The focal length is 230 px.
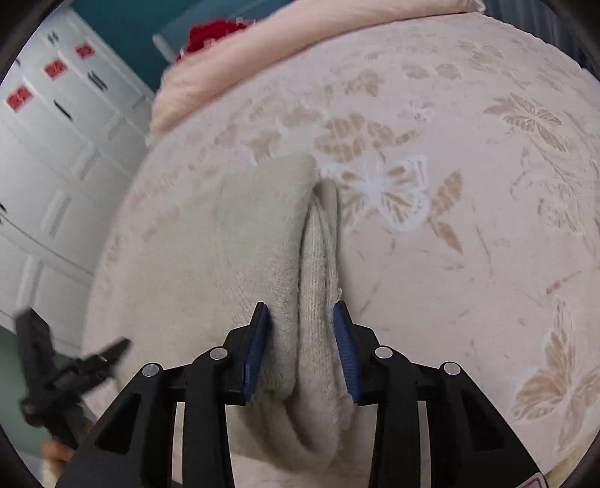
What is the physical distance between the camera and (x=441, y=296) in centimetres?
14.1

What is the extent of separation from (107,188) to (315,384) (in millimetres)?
1590

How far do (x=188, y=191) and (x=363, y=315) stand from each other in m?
0.37

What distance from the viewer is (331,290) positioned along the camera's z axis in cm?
14.6

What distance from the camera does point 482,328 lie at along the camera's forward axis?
0.378 feet

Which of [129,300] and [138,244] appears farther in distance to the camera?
[138,244]

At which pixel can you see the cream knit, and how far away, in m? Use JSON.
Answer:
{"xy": [303, 338], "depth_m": 0.124}

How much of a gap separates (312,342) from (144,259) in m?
0.36

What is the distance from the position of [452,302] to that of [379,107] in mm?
267

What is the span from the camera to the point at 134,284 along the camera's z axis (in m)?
0.32

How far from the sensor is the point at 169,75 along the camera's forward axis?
83.8 centimetres

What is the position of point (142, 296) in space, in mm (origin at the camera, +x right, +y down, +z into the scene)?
(-243, 68, 291)

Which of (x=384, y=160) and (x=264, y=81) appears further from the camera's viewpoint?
(x=264, y=81)

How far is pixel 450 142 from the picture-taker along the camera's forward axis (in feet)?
0.63

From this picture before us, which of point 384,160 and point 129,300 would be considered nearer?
point 384,160

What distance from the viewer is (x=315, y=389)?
109mm

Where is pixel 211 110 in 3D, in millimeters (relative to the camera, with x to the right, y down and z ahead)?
(-289, -455, 605)

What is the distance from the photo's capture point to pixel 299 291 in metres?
0.14
